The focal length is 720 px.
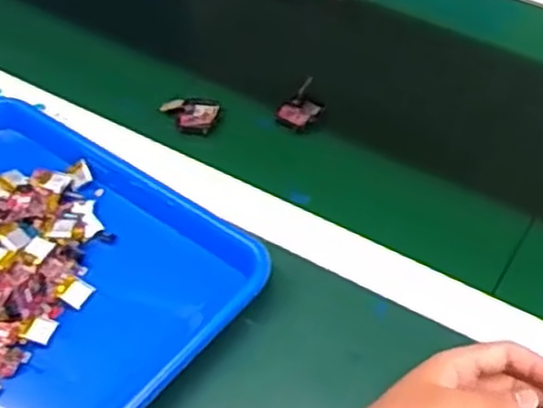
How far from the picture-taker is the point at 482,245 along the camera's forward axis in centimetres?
58.6

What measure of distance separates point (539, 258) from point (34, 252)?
1.297 ft

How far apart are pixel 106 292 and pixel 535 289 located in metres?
0.336

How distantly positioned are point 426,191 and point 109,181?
0.889 feet

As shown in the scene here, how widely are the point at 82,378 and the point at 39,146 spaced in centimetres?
24.7

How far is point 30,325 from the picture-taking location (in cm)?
55.9

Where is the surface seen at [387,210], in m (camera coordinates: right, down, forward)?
(0.101, 0.006, 0.614)

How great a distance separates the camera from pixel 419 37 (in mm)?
846

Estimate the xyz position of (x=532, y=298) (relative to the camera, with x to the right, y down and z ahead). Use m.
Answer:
(0.212, 0.077, 0.562)

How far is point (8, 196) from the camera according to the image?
0.641 metres

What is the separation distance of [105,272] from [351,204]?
20.1cm

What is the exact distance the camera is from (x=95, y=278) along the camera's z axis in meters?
0.592

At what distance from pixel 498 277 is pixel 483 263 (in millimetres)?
17

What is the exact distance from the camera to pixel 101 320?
571 millimetres

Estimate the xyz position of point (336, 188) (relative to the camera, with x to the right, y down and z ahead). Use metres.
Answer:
(0.058, -0.013, 0.628)

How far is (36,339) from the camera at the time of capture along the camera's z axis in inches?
21.94

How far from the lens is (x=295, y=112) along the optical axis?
68.6cm

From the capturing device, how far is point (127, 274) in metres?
0.593
